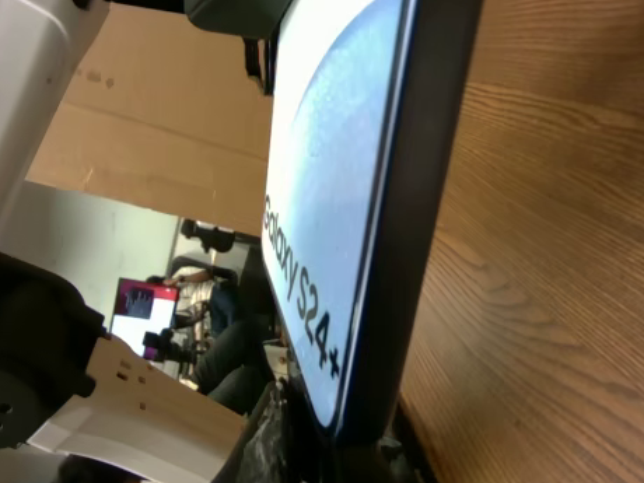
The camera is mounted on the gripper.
### Checking: how far is point (461, 37) from my camera right now? Measure in inches. Format: JSON
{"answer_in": 1.7}

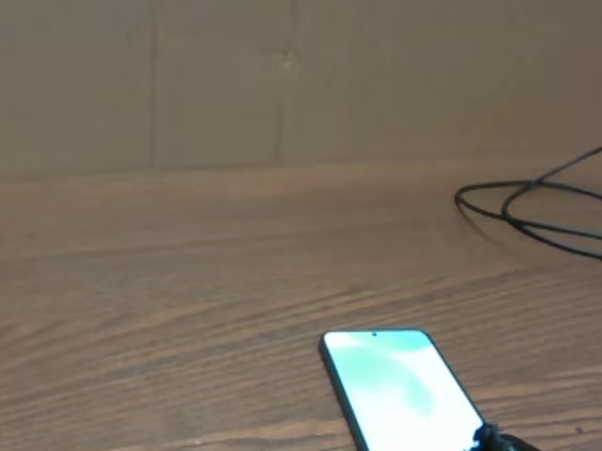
### Checking: how far is point (290, 357) from my camera right now? Measure in inches. Format: JSON
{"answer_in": 14.8}

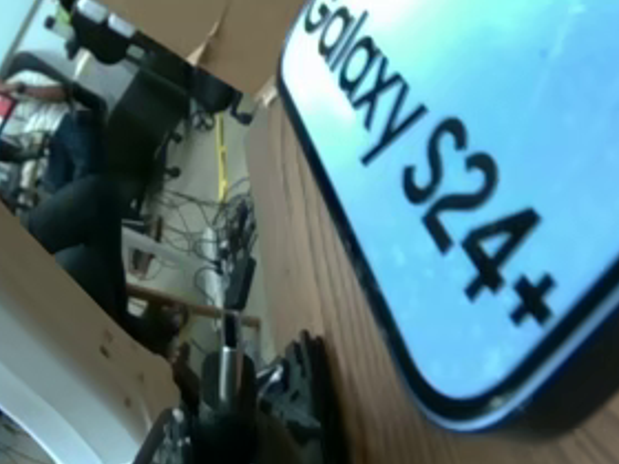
### Checking: how far is point (202, 96) from my camera right now? Measure in inches. Format: JSON
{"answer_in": 137.3}

